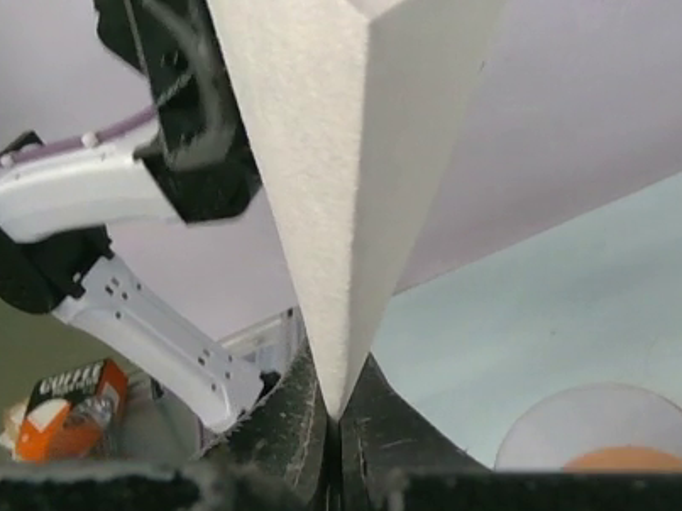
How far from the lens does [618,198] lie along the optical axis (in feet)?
2.918

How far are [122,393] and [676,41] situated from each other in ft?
2.922

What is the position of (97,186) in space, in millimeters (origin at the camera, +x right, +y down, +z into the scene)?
(-162, -46, 440)

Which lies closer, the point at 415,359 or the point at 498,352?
the point at 498,352

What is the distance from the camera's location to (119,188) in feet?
1.408

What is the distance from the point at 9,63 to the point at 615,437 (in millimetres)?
721

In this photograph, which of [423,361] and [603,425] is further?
[423,361]

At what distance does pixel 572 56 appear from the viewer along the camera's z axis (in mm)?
778

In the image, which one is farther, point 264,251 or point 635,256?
point 264,251

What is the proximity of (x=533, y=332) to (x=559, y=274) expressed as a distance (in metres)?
0.089

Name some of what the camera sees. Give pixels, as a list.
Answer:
- cone (357,114)

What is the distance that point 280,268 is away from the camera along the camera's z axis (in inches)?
37.42

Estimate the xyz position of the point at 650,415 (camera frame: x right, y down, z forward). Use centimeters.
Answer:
(17.8, 9.2, 37.7)

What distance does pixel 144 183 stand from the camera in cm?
41.4

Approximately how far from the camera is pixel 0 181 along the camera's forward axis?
1.592ft

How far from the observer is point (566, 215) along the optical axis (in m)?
0.902

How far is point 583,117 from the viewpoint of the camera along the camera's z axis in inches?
32.35

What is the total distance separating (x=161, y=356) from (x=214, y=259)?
343 mm
